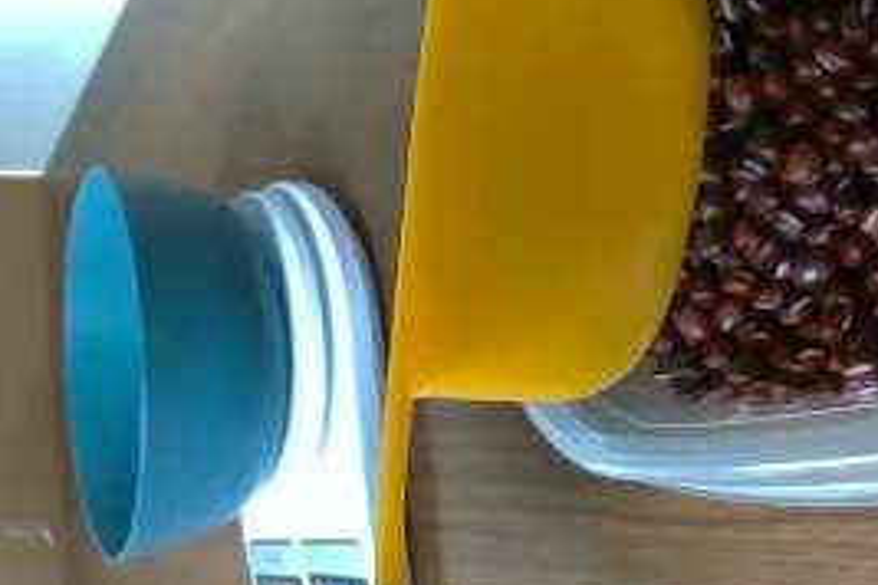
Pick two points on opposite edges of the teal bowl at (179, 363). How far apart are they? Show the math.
True size ≈ 14.4 cm
Edges: (175, 185), (175, 543)
Apparent size = 543 - 185 = 358 px
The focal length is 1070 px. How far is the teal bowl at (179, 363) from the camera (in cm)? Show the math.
Depth = focal length × true size / apparent size = 1070 × 14.4 / 358 = 43.0 cm
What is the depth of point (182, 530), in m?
0.429
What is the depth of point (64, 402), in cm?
123.3
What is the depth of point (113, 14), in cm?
90.3
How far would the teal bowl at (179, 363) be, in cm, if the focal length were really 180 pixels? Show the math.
Depth = focal length × true size / apparent size = 180 × 14.4 / 358 = 7.2 cm
